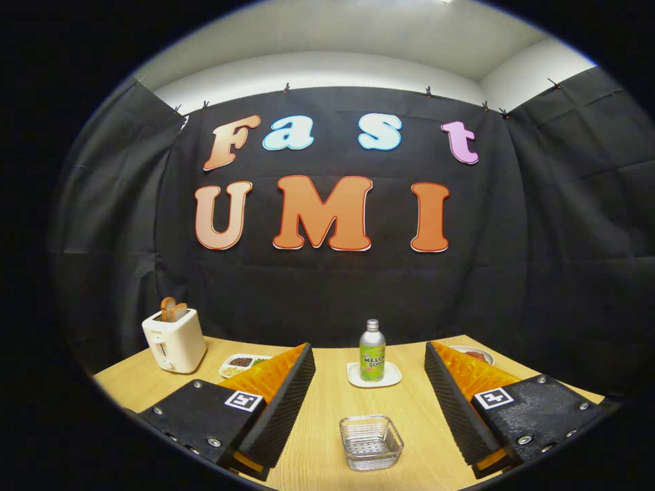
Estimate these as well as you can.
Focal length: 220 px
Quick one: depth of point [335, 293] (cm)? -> 81.3 cm
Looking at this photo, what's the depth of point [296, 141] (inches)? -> 34.4 in
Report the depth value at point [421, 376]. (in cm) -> 44.7 cm
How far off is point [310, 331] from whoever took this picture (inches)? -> 32.0 in
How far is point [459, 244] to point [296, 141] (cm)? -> 85.0 cm
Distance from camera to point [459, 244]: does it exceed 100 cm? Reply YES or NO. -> NO
